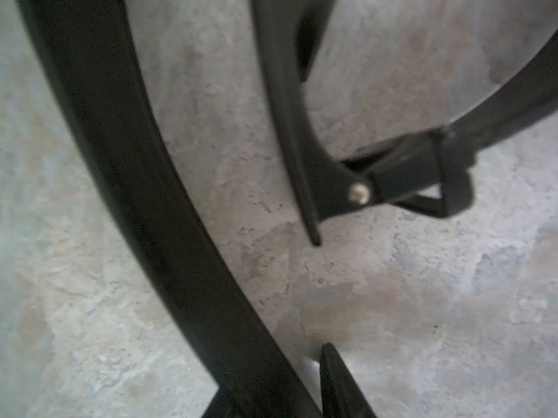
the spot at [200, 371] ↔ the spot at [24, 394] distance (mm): 75
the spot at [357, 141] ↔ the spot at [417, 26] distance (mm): 38
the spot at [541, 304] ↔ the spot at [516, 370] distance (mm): 30
